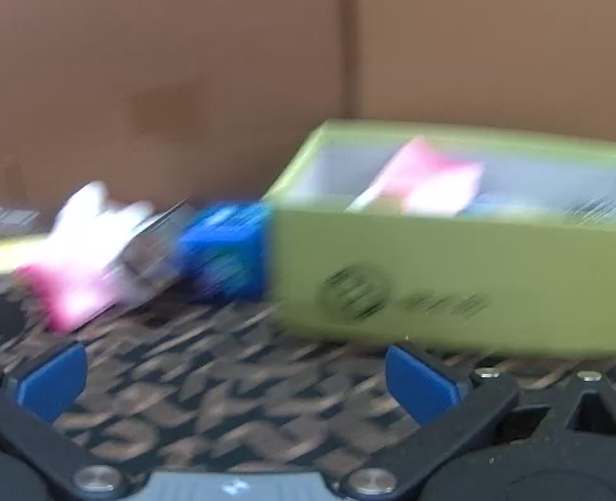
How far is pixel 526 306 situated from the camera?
24.9 cm

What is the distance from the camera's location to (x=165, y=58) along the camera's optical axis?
0.369 meters

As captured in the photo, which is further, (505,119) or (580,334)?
(505,119)

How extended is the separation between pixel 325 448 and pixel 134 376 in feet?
0.375

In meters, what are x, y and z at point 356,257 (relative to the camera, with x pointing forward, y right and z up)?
(0.257, 0.027, -0.004)

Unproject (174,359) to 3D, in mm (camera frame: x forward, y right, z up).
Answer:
(255, -75, -63)

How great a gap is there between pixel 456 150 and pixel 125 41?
11.72 inches

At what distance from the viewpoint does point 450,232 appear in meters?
0.238

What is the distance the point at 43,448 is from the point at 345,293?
221 millimetres

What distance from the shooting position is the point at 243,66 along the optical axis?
377 mm

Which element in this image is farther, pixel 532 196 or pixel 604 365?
pixel 532 196

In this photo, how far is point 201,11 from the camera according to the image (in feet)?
1.160

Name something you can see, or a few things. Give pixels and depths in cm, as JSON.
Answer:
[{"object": "blue packet", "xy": [226, 253], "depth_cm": 31.2}, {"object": "open lime-green box", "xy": [485, 275], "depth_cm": 24.5}, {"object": "large brown cardboard wall", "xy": [169, 40], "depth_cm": 36.3}, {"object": "pink packet", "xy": [423, 179], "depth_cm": 35.0}]

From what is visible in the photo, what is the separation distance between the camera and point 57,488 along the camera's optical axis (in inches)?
2.02

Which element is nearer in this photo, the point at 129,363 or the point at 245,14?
the point at 129,363

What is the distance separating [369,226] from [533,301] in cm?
10.6

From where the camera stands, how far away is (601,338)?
248mm

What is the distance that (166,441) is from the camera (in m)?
0.197
